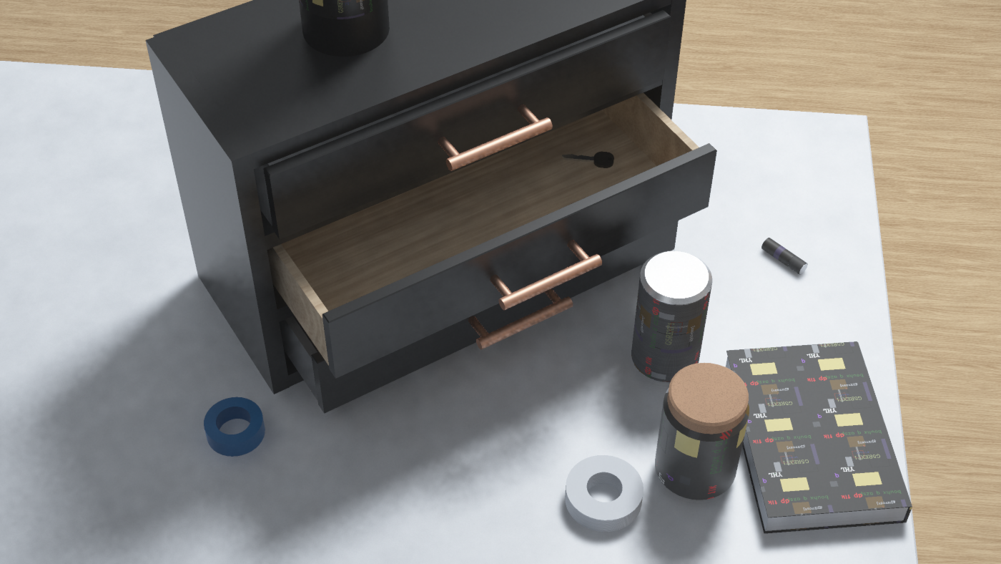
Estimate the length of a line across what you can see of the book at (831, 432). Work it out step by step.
Real span ~ 13.3 cm
Edge pixels: (743, 452), (884, 421)
Span in the image = sqrt((884 - 743)**2 + (452 - 421)**2) = 144 px
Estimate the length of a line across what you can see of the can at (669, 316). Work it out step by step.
Real span ~ 6.4 cm
Edge pixels: (636, 312), (705, 321)
Span in the image = sqrt((705 - 636)**2 + (321 - 312)**2) = 70 px
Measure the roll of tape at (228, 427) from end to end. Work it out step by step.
Real span ~ 5.4 cm
Edge pixels: (205, 432), (263, 420)
Span in the image = sqrt((263 - 205)**2 + (432 - 420)**2) = 59 px
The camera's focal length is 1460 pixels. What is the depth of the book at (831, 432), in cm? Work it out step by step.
Distance = focal length * real span / span in the image = 1460 * 13.3 / 144 = 134.8 cm
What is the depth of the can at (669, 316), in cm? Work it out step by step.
Distance = focal length * real span / span in the image = 1460 * 6.4 / 70 = 133.5 cm
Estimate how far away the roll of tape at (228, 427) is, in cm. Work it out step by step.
Distance = focal length * real span / span in the image = 1460 * 5.4 / 59 = 133.6 cm
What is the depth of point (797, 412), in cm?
134.7
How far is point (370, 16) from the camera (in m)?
1.232
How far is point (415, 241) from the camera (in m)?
1.367
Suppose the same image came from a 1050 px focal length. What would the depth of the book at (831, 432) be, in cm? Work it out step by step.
Distance = focal length * real span / span in the image = 1050 * 13.3 / 144 = 97.0 cm
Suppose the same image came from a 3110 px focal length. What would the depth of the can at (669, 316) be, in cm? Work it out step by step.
Distance = focal length * real span / span in the image = 3110 * 6.4 / 70 = 284.3 cm
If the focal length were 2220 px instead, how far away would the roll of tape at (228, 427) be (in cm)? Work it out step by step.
Distance = focal length * real span / span in the image = 2220 * 5.4 / 59 = 203.2 cm
